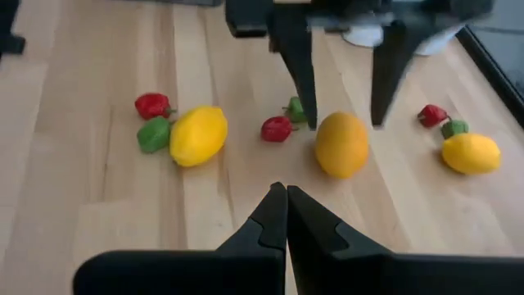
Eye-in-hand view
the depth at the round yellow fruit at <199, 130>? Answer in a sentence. From the viewpoint of this photo, the round yellow fruit at <199, 130> is 25.1 cm away.
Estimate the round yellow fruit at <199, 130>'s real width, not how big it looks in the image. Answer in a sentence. The round yellow fruit at <199, 130> is roughly 6.4 cm across.
